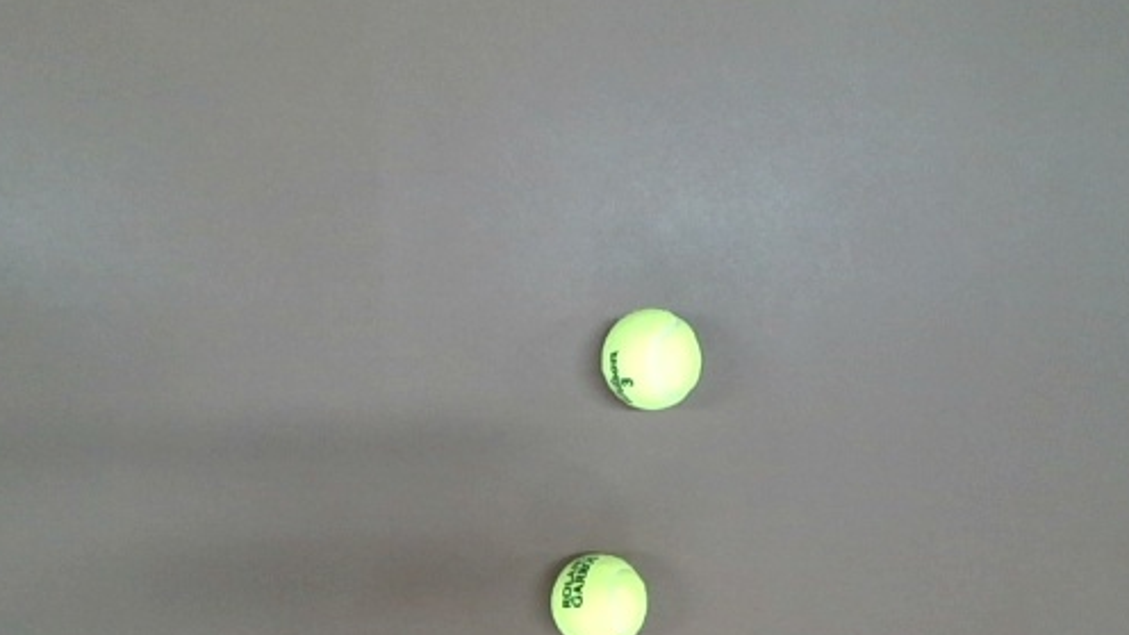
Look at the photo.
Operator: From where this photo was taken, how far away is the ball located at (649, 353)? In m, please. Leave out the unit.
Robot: 0.572
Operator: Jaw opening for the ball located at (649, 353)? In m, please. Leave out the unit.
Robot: 0.067
